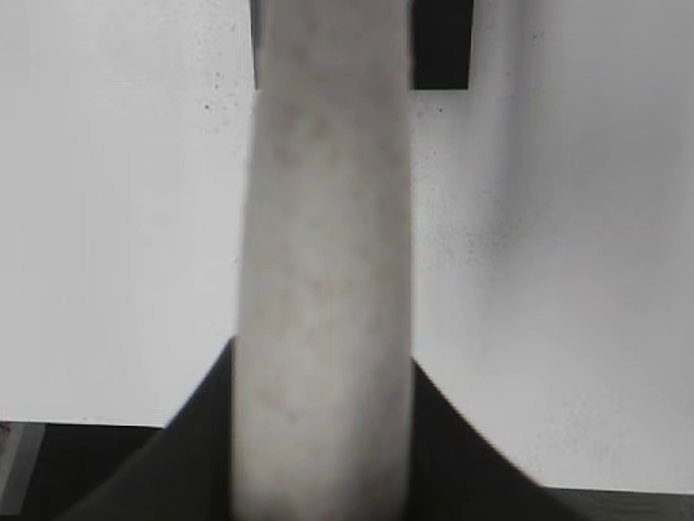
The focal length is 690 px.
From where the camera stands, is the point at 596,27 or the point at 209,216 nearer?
the point at 596,27

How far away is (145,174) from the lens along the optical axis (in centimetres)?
27.1

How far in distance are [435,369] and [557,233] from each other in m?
0.079

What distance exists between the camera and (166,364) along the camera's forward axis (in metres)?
0.309

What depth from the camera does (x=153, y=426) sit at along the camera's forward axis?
0.326 meters

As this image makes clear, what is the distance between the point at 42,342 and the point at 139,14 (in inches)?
6.06

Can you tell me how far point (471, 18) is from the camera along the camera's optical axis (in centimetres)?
23.6

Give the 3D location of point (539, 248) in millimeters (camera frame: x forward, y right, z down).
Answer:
(275, 76, -5)

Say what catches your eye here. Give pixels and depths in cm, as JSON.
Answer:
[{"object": "pale handle", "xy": [327, 300], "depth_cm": 6.7}]

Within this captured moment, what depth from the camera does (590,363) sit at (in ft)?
0.973

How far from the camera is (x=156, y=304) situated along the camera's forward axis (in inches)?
11.67

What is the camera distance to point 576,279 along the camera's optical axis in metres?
0.280

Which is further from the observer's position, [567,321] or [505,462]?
[567,321]

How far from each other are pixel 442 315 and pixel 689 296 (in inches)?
3.80

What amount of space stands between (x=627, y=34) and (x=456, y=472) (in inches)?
8.17

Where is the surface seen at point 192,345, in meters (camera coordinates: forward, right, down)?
(0.304, -0.069, 0.038)

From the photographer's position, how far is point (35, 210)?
28.0 cm

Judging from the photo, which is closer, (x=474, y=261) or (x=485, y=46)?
(x=485, y=46)
